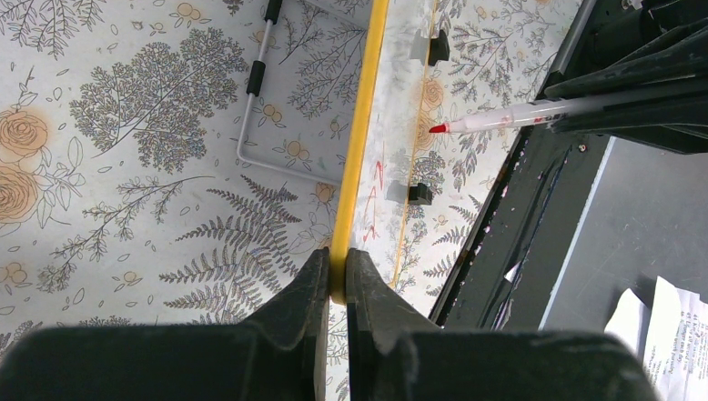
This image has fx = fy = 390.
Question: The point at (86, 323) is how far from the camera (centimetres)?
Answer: 25.7 centimetres.

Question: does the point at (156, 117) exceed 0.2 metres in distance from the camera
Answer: Yes.

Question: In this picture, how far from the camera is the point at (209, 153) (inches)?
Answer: 11.7 inches.

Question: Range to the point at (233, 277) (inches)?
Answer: 11.8 inches.

